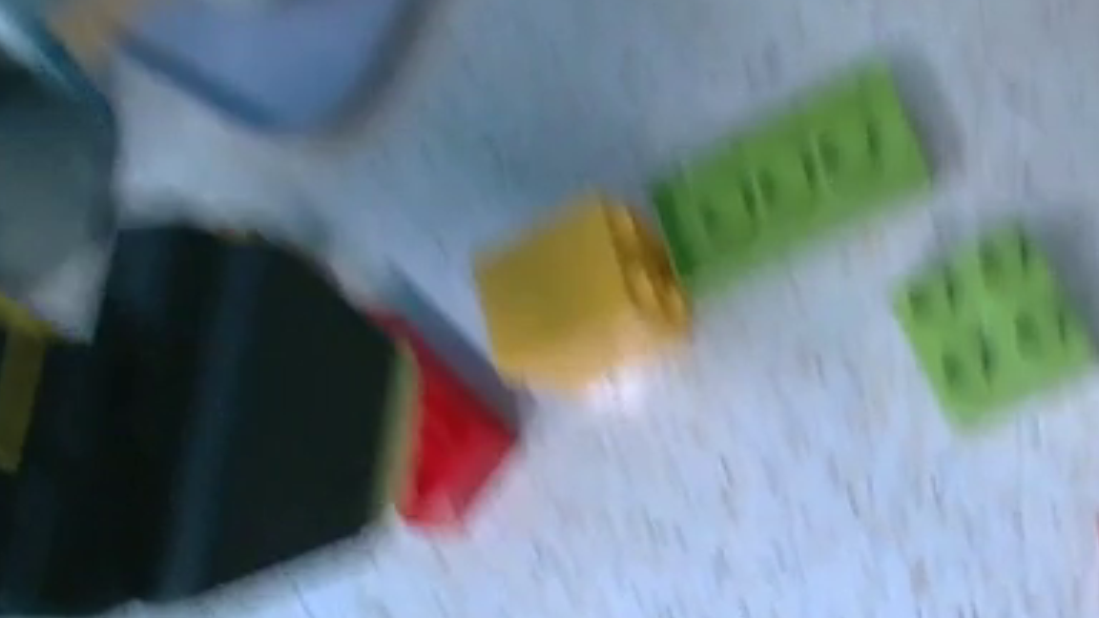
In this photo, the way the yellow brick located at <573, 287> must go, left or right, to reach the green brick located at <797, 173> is right.
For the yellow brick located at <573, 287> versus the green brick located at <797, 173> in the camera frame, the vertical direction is down.
